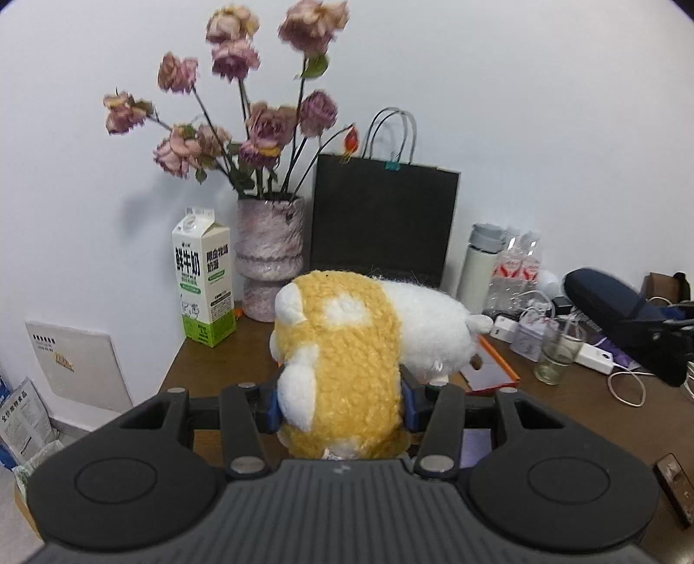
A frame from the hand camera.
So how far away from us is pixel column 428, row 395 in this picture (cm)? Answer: 10.7 centimetres
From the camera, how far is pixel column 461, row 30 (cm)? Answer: 49.7 centimetres
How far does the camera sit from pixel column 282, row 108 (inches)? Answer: 16.2 inches
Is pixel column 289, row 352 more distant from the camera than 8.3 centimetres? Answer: yep
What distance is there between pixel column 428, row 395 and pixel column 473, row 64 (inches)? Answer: 28.6 inches
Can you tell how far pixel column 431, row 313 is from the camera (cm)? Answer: 15.9 centimetres
